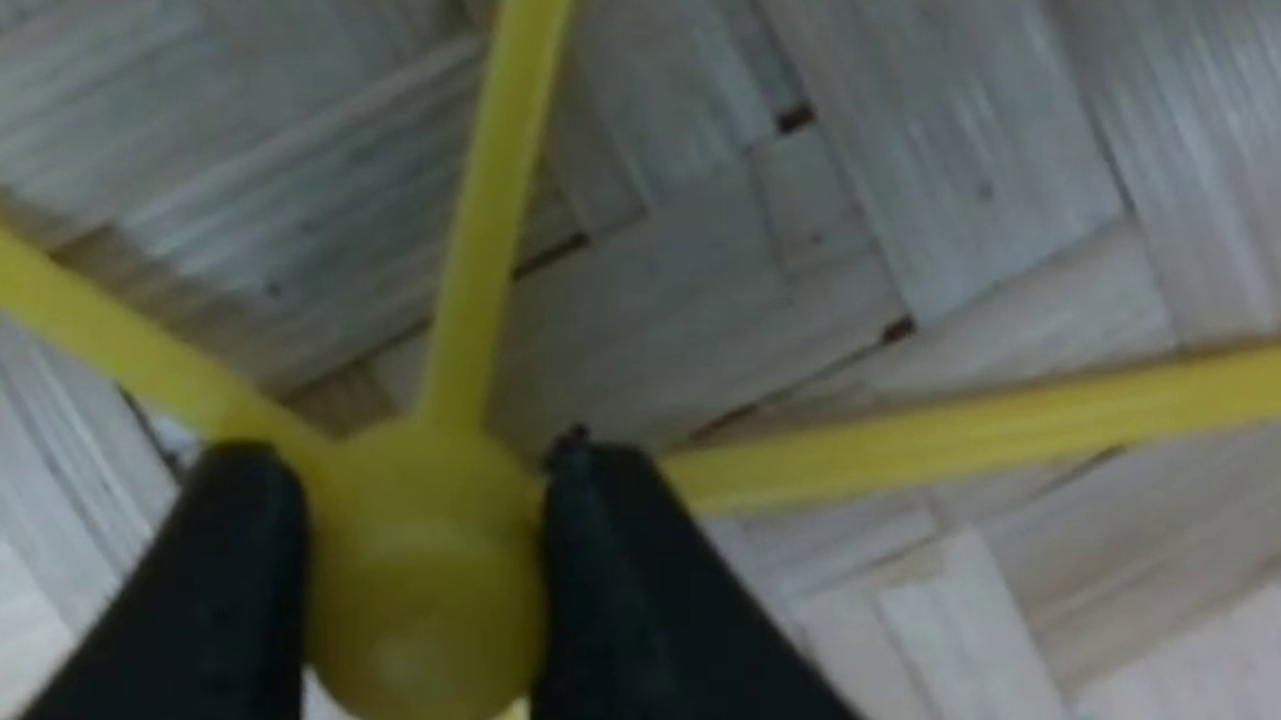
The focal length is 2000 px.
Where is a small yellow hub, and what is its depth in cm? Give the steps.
Pixel: (425, 494)
Endpoints: (312, 577), (541, 580)
Size in the image = √((541 − 312)² + (580 − 577)²) = 229 px
Real size ≈ 1.2 cm
Depth = focal length × real size ÷ size in the image = 2000 × 1.2 ÷ 229 = 10.5 cm
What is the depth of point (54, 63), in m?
0.117
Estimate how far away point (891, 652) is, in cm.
12.4
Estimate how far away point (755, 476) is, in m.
0.121
